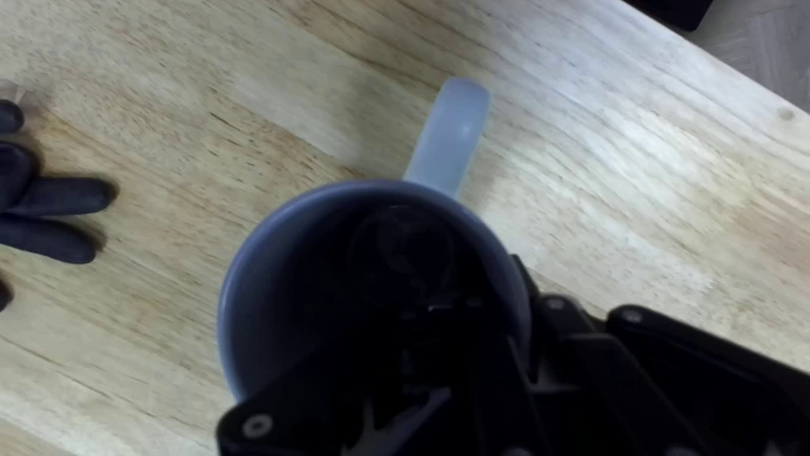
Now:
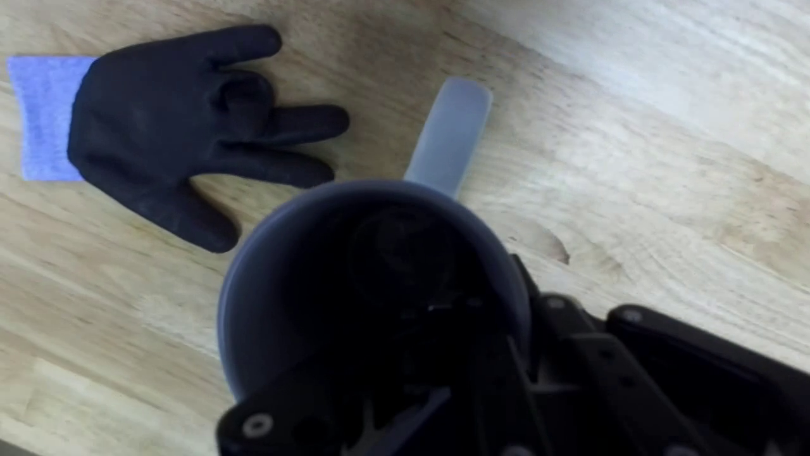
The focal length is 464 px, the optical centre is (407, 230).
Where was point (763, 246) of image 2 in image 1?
hidden
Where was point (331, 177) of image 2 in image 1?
[101, 249]
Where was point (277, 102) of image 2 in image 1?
[44, 171]
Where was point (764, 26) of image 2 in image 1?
[538, 136]
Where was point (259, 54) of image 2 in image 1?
[1, 130]
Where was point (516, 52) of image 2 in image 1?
[285, 140]
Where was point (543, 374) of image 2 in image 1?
on the gripper
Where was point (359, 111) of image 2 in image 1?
[127, 186]
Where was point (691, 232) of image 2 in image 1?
hidden
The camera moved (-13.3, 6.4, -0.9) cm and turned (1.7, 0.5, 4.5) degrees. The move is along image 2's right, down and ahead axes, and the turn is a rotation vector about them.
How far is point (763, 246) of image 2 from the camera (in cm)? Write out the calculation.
Same point in image 1: hidden, so can't triangulate
Depth: about 27.7 cm
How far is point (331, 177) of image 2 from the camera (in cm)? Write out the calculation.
Same point in image 1: (101, 249)
Lens distortion: small
With the camera's turn undone = (101, 249) rotated by (-1.7, -0.5, -4.5) degrees = (97, 287)
Parallax in x = 97 - 331 = -234 px
Pixels from centre = 97 - 407 = -310 px
Depth = (focal length * move right - pixels from centre * move ahead) / parallax = (464 * (-13.3) - (-310) * (-0.9)) / (-234) = (-6171.2 - 279) / (-234) = -6450.2 / (-234) = 27.6 cm
